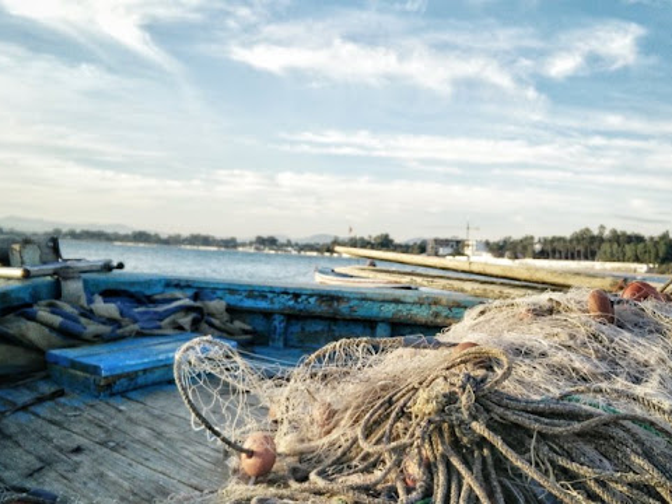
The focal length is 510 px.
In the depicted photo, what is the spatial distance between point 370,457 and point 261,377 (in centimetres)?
93

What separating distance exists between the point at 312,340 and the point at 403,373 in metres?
3.21

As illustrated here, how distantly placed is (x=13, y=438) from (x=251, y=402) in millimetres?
1282

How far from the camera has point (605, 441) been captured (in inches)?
67.5

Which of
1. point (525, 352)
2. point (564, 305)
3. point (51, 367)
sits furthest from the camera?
point (51, 367)

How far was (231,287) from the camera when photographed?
5.44 metres

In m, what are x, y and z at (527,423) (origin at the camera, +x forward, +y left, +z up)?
(1.68, -0.64, -0.58)

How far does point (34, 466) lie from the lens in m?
2.49

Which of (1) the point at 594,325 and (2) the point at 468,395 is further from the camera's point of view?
(1) the point at 594,325

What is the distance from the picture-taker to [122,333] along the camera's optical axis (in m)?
4.26

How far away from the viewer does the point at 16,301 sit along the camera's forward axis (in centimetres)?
412

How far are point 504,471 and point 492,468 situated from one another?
0.12m

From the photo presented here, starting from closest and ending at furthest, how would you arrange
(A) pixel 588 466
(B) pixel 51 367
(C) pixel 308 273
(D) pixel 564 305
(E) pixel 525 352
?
(A) pixel 588 466, (E) pixel 525 352, (D) pixel 564 305, (B) pixel 51 367, (C) pixel 308 273

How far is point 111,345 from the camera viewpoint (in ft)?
13.2

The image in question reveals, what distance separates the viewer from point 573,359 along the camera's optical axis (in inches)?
87.8

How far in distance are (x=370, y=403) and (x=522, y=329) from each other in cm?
97

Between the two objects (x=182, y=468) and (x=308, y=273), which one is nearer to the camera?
(x=182, y=468)

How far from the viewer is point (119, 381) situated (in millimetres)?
3437

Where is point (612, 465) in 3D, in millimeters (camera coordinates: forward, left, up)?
(1691, -948, -733)

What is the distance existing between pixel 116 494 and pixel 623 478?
1.96 m

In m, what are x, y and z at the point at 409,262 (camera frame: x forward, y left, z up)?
(9.46, -1.37, -0.20)

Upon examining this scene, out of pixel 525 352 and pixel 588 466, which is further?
pixel 525 352

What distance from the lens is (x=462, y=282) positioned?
743cm
